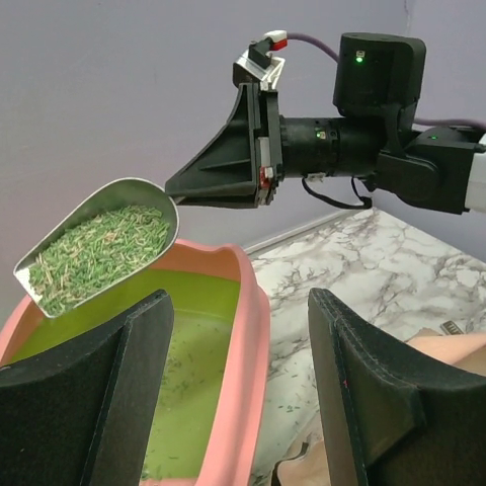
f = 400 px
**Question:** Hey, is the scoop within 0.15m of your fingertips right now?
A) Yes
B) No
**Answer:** B)

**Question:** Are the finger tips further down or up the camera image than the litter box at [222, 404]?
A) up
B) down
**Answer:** A)

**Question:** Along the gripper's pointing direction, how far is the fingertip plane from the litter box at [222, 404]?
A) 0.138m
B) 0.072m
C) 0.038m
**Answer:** C)

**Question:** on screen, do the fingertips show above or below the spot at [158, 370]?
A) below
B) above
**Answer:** B)

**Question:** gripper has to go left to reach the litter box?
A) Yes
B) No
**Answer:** A)

